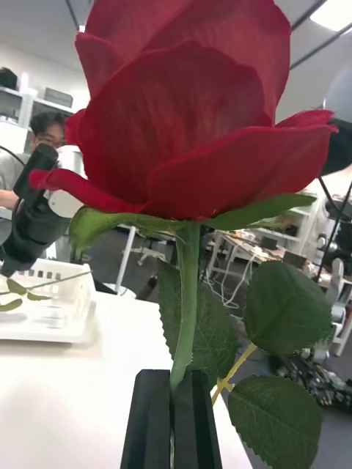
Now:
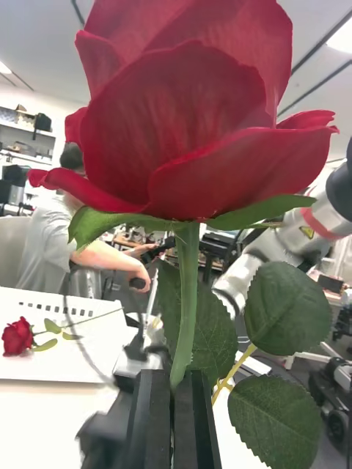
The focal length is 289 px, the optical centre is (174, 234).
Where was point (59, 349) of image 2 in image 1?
[24, 310]
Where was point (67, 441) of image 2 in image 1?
[31, 394]
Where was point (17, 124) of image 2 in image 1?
out of view
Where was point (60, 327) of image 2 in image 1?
[25, 288]
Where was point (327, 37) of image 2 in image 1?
[310, 11]
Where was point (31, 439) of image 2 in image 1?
out of view
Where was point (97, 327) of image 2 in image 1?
[65, 289]
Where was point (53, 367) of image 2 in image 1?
[17, 326]
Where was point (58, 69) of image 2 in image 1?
[24, 17]
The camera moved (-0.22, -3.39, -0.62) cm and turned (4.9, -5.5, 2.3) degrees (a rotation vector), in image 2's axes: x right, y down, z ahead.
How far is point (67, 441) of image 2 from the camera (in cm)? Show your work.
Same point in image 1: (31, 394)
Lens distortion: too large to triangulate
Estimated depth ≈ 50.6 cm
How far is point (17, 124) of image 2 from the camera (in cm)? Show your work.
Same point in image 1: out of view, so can't triangulate
Estimated depth ≈ 547.0 cm
